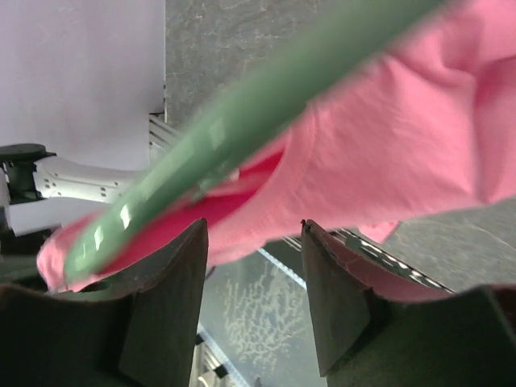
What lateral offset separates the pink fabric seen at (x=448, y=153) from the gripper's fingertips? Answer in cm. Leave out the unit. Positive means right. 15.1
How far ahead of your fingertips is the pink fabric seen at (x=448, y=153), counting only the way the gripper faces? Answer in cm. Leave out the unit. 9.6
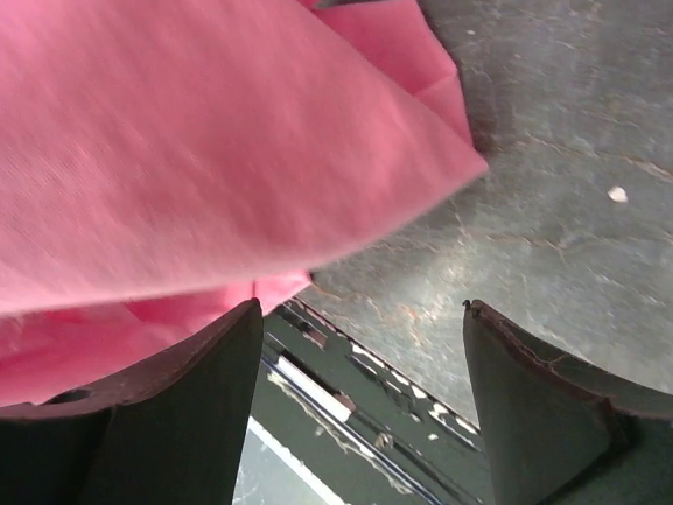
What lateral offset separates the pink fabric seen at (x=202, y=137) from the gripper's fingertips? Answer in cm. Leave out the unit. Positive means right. -5.7
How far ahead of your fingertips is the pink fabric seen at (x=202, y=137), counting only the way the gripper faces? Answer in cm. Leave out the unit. 5.8
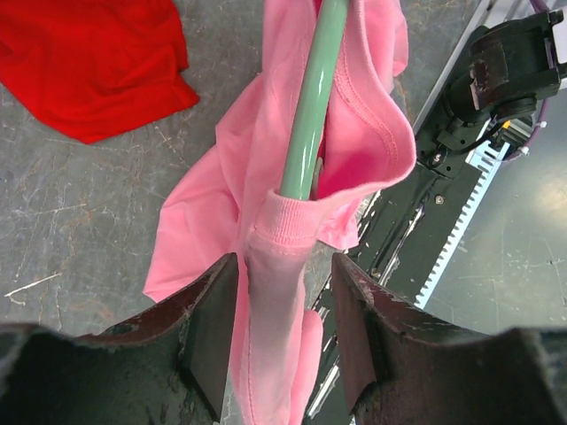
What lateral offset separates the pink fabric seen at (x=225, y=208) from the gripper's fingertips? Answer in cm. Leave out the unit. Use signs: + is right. -7.1
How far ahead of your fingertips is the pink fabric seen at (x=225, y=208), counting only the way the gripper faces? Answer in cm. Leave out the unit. 18.4
